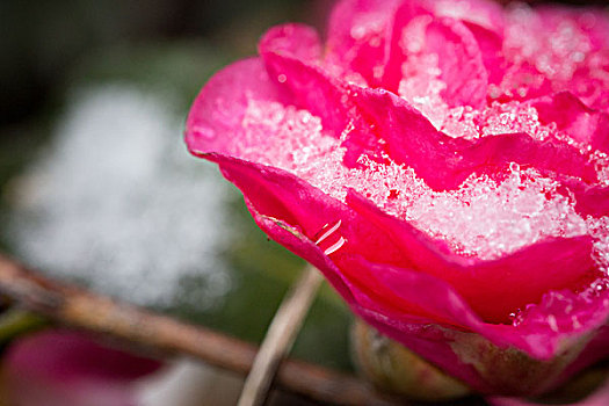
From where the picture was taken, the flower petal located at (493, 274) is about 11 centimeters away.
